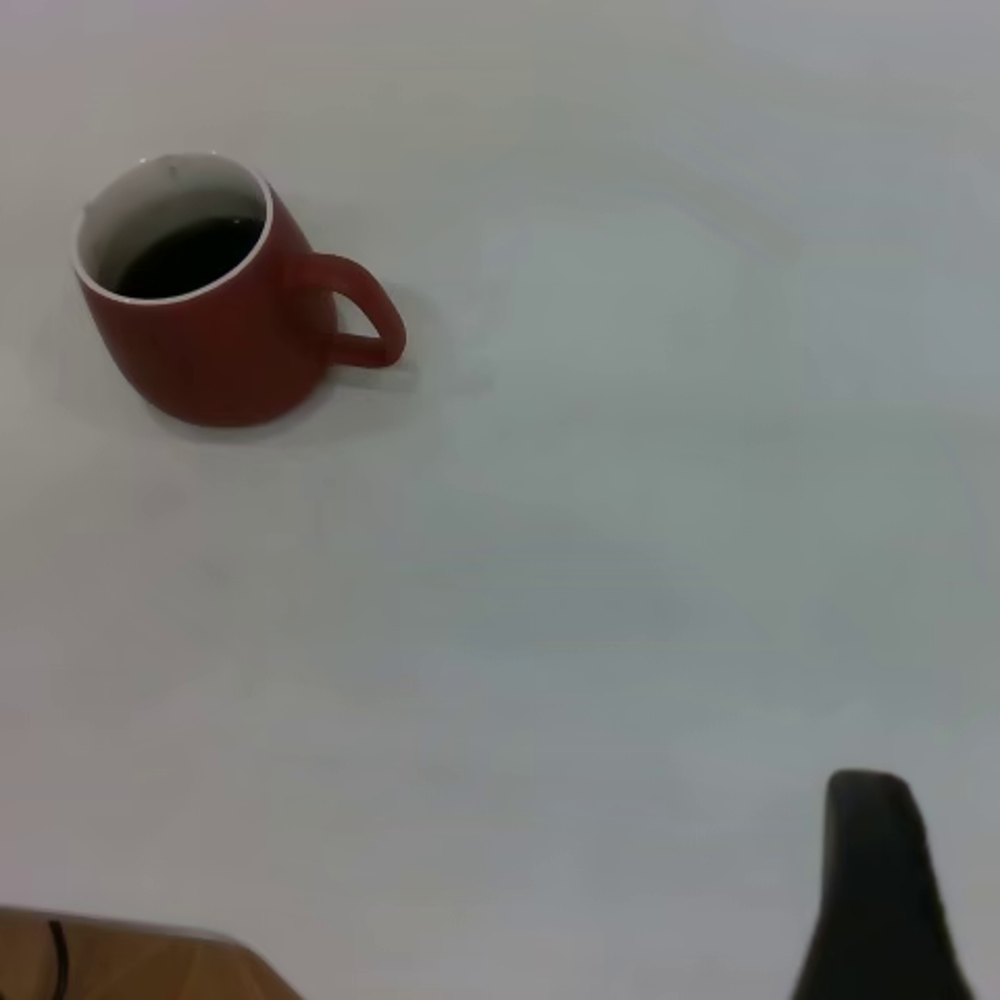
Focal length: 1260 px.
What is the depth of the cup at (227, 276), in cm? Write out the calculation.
Real span: about 11.4 cm
Opposite edges: (171, 155), (289, 409)
Span in pixels = sqrt((289 - 171)^2 + (409 - 155)^2) = 280 px
Distance = focal length * real span / span in pixels = 1260 * 11.4 / 280 = 51.3 cm
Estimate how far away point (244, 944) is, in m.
0.460
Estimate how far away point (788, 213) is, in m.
0.626
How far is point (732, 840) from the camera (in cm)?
47.7
